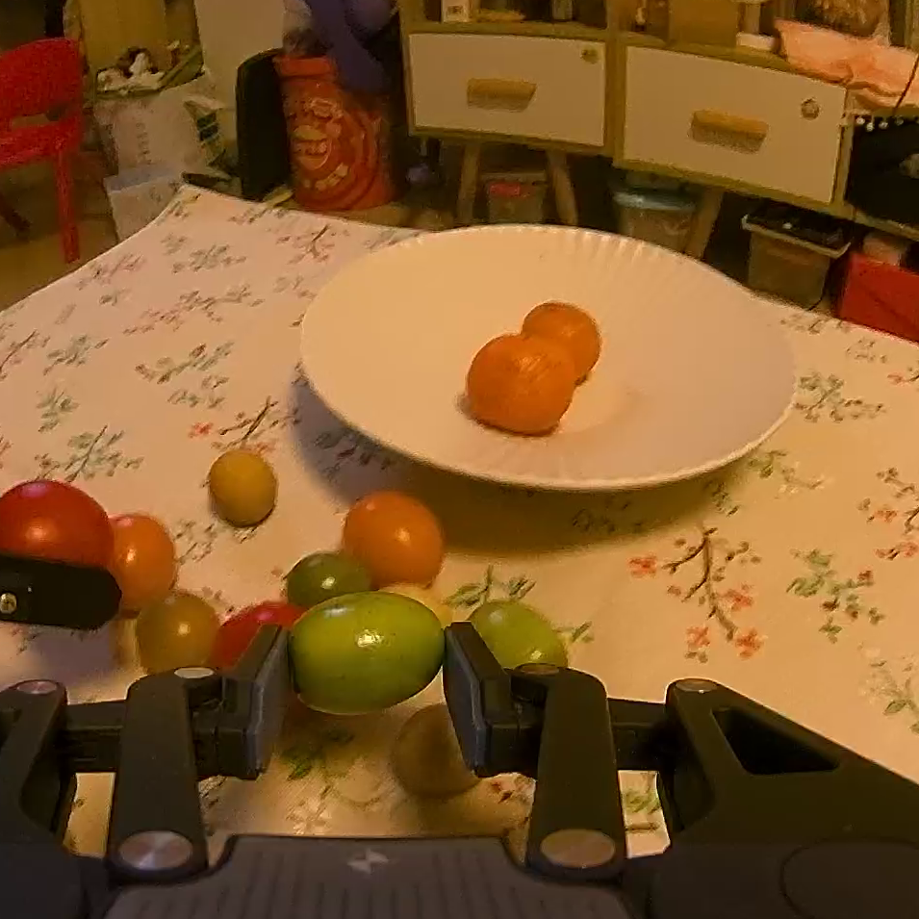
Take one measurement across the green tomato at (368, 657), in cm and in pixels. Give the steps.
True size ≈ 2.5 cm
Edges: (365, 592), (372, 713)
Size in the image = √((372 - 365)² + (713 - 592)²) = 121 px
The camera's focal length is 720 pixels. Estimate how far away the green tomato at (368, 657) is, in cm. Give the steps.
Distance from the camera = focal length · true size / size in the image = 720 · 2.5 / 121 = 14.9 cm
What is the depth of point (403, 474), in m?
0.287
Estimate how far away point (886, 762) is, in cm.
15.9
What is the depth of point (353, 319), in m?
0.318
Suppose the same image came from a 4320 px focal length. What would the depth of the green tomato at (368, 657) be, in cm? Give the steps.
Distance from the camera = focal length · true size / size in the image = 4320 · 2.5 / 121 = 89.3 cm
